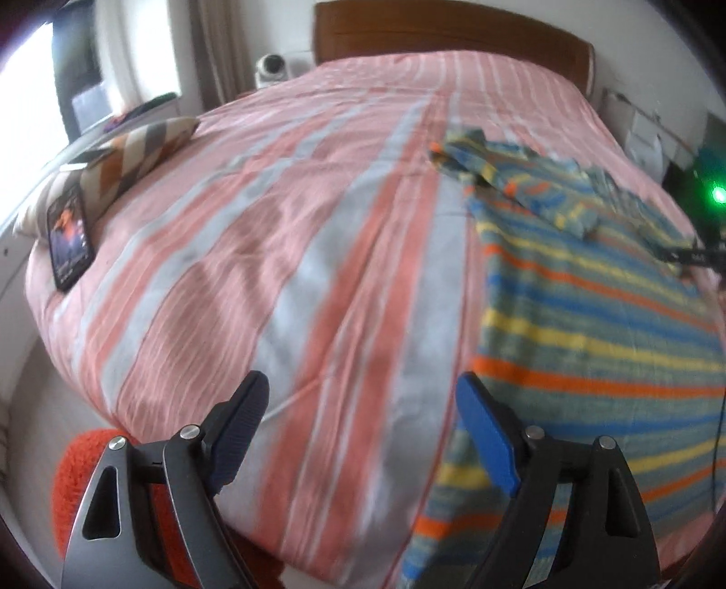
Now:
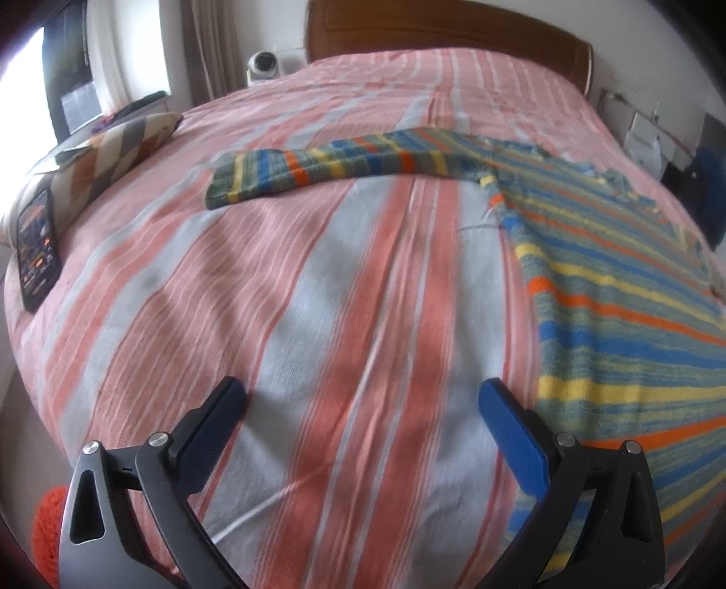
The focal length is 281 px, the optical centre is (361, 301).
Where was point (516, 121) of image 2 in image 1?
[509, 123]
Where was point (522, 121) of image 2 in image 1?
[516, 123]
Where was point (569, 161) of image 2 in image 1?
[555, 160]
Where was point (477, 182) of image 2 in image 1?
[456, 179]
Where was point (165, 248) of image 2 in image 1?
[199, 234]
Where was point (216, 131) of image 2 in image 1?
[232, 135]
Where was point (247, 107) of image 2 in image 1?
[258, 112]
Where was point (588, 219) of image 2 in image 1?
[558, 210]
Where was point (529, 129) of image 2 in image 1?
[520, 130]
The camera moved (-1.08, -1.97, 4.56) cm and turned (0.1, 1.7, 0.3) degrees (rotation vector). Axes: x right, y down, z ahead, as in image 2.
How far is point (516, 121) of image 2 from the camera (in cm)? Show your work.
Same point in image 1: (509, 123)
Lens distortion: too large to triangulate
Depth by eye ≈ 43.0 cm
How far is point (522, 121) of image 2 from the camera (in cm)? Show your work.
Same point in image 1: (516, 123)
Lens distortion: too large to triangulate
Depth by eye ≈ 45.0 cm
